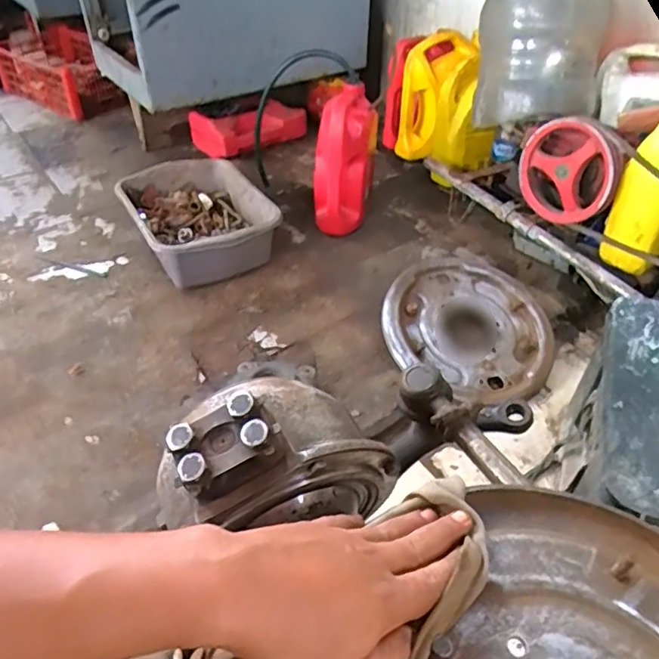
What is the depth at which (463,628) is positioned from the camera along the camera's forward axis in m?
0.329

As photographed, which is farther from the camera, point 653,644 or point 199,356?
point 199,356

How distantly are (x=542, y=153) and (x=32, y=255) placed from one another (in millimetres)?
985

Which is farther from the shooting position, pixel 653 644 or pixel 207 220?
pixel 207 220

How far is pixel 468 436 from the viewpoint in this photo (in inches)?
18.27

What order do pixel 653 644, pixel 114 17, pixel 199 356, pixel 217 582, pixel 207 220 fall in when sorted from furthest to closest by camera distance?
pixel 114 17
pixel 207 220
pixel 199 356
pixel 653 644
pixel 217 582

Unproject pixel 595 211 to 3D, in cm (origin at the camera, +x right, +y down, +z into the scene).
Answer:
(45.2, -20.0, 97.9)

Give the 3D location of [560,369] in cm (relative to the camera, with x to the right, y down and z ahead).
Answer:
(39.5, 6.8, 98.5)

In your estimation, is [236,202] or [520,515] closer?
[520,515]

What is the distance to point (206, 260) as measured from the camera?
3.500 ft

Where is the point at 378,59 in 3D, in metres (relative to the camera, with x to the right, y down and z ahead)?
(0.120, -0.666, 1.419)

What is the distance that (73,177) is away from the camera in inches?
53.55

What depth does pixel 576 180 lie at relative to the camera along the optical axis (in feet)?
3.172

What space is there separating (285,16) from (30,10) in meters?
0.799

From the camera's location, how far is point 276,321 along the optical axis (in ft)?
3.441

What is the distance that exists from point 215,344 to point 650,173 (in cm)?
76.2

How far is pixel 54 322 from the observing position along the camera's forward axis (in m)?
1.035

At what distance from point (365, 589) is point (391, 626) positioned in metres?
0.032

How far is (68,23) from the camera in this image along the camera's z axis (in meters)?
1.597

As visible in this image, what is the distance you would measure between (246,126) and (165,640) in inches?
52.98

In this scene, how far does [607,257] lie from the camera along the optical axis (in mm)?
1019

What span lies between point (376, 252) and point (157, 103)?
0.582 meters

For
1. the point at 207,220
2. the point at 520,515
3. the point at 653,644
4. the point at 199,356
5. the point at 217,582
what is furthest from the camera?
the point at 207,220
